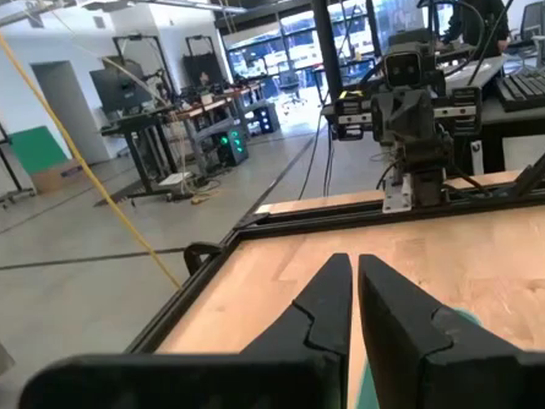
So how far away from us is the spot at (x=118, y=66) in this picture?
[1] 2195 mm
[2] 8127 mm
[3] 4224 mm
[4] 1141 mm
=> 3
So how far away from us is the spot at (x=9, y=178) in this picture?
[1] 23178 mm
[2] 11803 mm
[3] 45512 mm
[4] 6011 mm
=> 4
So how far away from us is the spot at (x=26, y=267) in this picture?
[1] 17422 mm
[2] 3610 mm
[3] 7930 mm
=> 2
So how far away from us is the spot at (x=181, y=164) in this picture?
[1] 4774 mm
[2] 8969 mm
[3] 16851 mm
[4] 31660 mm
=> 1
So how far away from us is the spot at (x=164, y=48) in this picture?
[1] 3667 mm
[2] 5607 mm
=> 2
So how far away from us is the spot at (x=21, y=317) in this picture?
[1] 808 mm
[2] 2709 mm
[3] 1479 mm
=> 2
